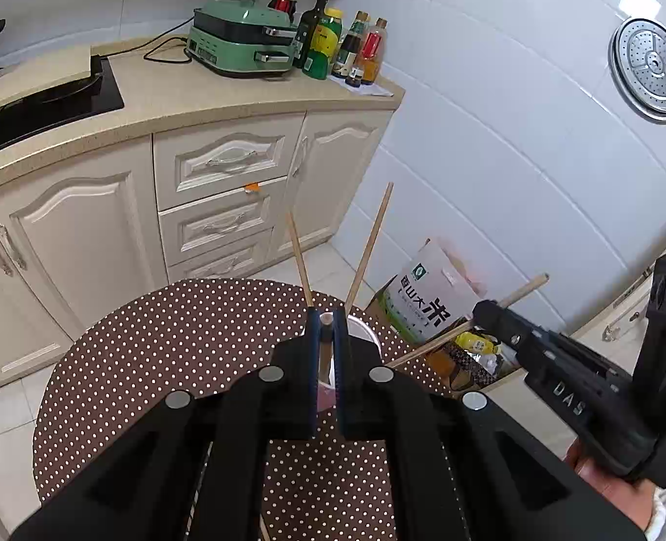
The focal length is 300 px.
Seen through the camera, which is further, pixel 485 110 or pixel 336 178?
pixel 336 178

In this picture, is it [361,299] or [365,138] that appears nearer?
[365,138]

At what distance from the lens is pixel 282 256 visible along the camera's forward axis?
1259 millimetres

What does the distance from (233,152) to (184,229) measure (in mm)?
246

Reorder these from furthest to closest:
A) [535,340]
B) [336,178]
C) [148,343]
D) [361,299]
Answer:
[361,299] > [336,178] > [148,343] > [535,340]

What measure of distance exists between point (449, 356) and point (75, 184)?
1134 millimetres

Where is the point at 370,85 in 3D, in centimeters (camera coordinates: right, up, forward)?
(13.3, 63.9, 89.7)

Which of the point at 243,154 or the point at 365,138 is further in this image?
the point at 365,138

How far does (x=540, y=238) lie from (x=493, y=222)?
0.543 feet

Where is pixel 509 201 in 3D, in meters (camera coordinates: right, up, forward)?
(0.544, 0.201, 0.793)

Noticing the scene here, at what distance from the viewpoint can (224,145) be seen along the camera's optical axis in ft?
1.99

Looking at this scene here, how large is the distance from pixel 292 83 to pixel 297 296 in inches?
24.15

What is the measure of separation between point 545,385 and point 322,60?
93.5 centimetres

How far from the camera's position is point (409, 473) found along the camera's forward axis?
0.150 ft

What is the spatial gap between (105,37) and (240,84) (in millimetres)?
553

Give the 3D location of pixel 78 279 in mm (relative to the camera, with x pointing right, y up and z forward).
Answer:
(-631, -42, 549)

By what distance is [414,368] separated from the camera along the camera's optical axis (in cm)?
39.5

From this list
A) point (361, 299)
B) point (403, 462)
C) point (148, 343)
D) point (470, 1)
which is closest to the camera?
point (403, 462)

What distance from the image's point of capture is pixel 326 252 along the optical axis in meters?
1.45

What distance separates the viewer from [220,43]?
0.54m

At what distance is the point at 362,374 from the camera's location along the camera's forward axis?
81 millimetres

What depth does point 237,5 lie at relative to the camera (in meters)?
0.51

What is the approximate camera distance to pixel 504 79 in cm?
63.2
